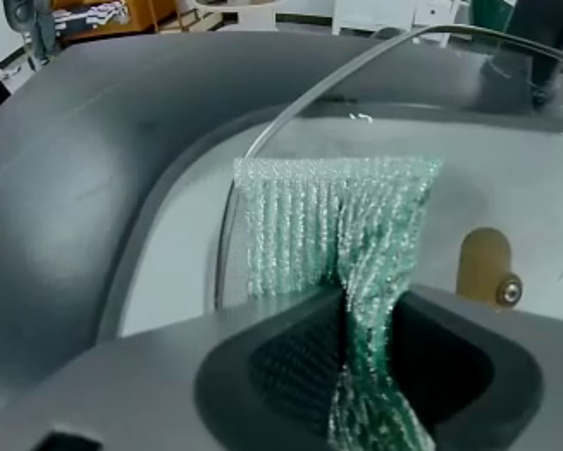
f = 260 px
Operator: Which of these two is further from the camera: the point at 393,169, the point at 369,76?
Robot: the point at 369,76
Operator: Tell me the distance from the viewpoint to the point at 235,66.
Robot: 14.1 cm
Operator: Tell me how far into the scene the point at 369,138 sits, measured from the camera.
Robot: 12.8 cm
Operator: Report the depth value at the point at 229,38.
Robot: 16.1 cm
